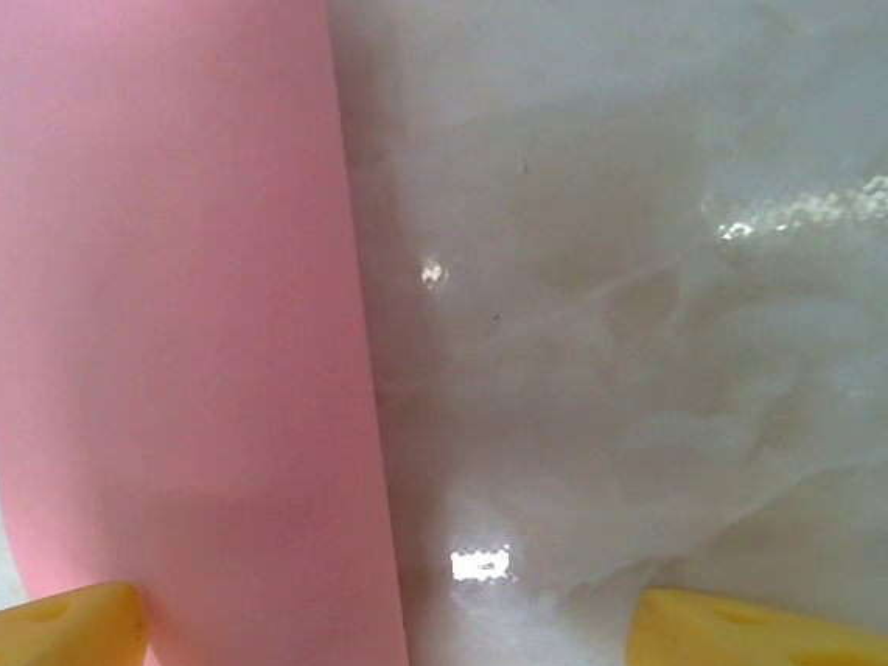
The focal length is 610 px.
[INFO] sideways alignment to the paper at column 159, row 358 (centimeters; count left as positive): +3.5
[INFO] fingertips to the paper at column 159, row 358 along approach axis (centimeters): 1.4
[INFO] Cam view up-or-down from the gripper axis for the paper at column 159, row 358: up
